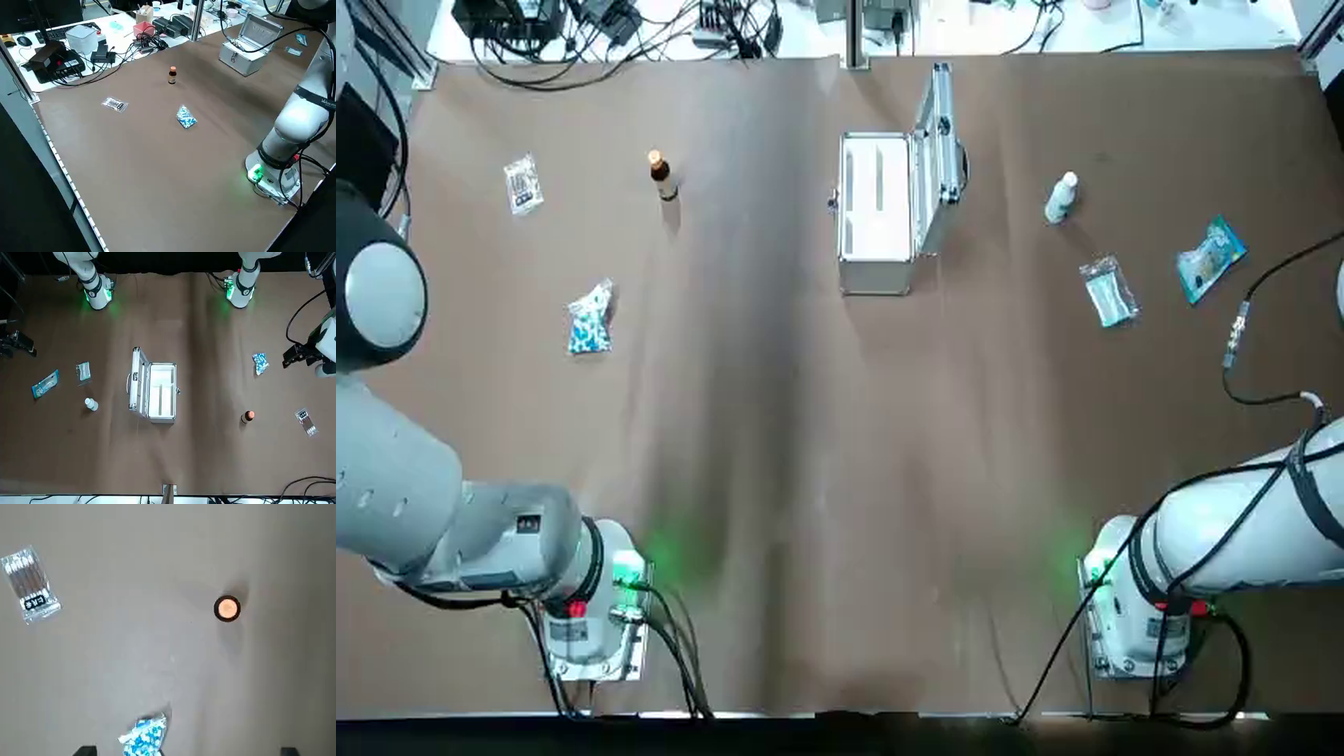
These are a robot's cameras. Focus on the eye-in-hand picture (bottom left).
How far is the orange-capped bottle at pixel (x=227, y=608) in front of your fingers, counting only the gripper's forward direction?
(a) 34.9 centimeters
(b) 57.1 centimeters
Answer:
a
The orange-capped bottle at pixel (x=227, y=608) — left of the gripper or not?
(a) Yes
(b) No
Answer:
b
